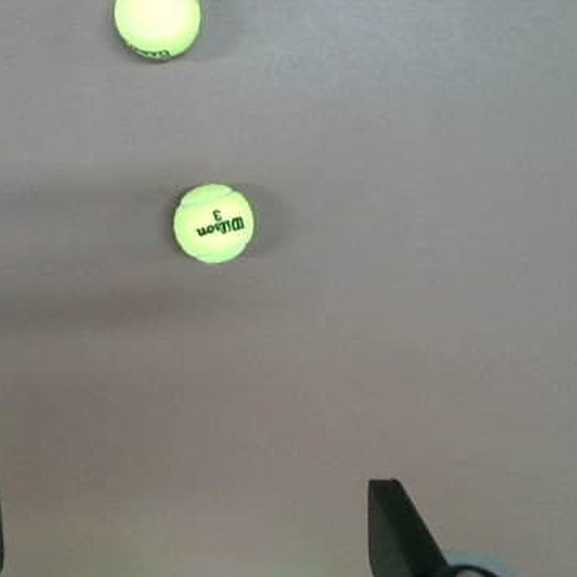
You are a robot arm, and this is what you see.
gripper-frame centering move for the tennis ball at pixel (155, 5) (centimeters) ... left 4.1, up 22.2
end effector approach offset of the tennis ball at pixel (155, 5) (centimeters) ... 34.4
